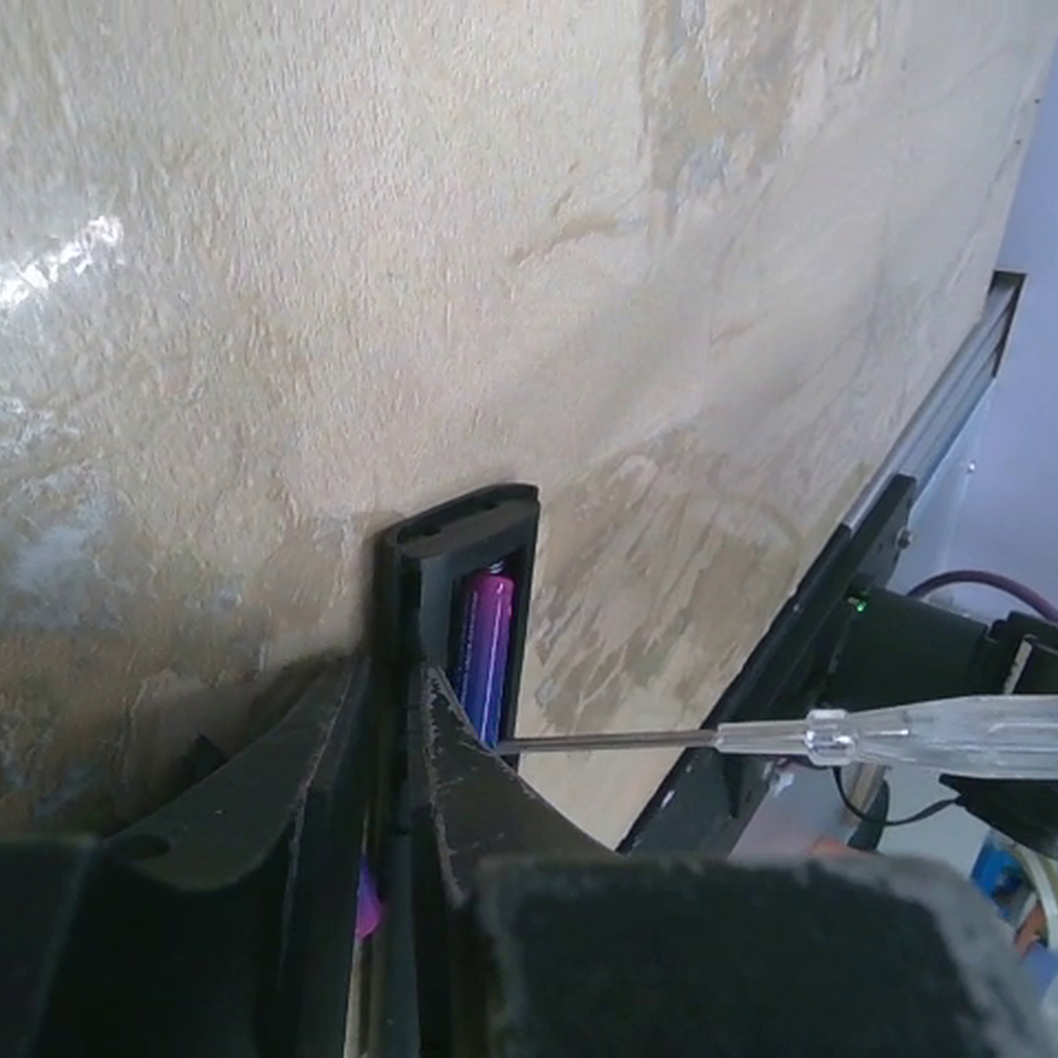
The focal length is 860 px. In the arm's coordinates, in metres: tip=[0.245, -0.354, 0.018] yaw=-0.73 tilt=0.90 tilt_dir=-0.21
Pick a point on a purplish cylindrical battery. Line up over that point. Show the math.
Purplish cylindrical battery: at (481, 635)
Going straight down, the gripper lands at: (387, 678)
Gap right in the image ~ 0.021 m
Gap up in the image ~ 0.001 m
Image right, in the arm's axes = (cos(yaw), sin(yaw)) = (cos(-0.73), sin(-0.73)) = (0.745, -0.667)
Image up, in the arm's axes = (-sin(yaw), cos(yaw)) = (0.667, 0.745)
Move = gap right * image right + gap up * image up = 0.021 * (0.745, -0.667) + 0.001 * (0.667, 0.745) = (0.016, -0.013) m
Goal = tip + move = (0.245, -0.354) + (0.016, -0.013) = (0.261, -0.367) m
Length of the move = sqrt(0.016**2 + (-0.013)**2) = 0.021 m
Lined up to begin with (within 0.02 m)? 0.021 >= 0.02, so no
